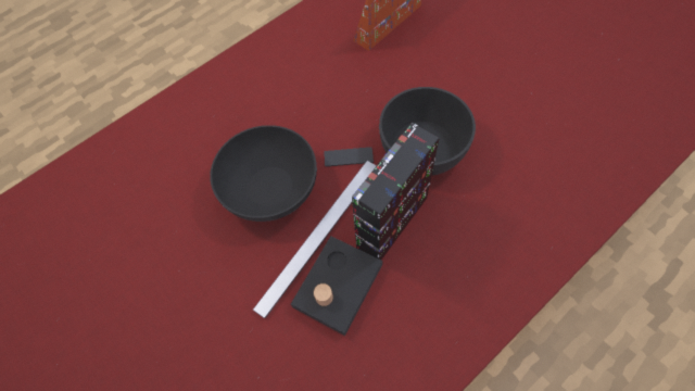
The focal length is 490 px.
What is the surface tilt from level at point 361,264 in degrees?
0 degrees

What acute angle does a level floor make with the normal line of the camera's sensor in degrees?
63 degrees

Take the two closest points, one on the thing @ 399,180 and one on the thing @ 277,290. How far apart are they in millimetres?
43 mm

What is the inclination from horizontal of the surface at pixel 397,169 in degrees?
0 degrees

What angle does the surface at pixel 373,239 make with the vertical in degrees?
0 degrees

